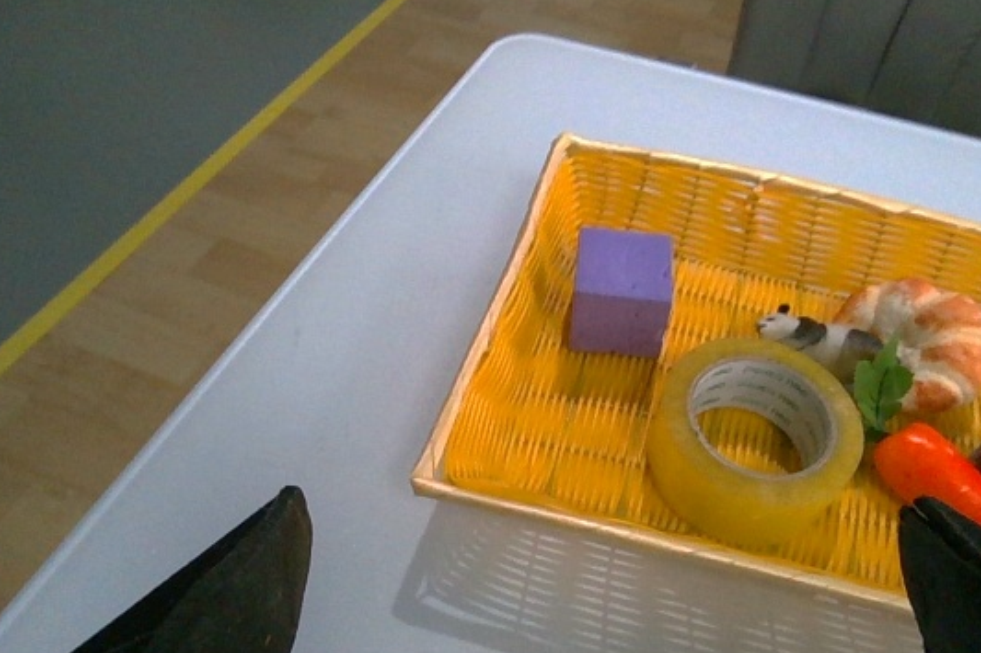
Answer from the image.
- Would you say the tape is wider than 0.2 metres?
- no
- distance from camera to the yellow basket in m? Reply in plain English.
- The yellow basket sits about 0.451 metres away.
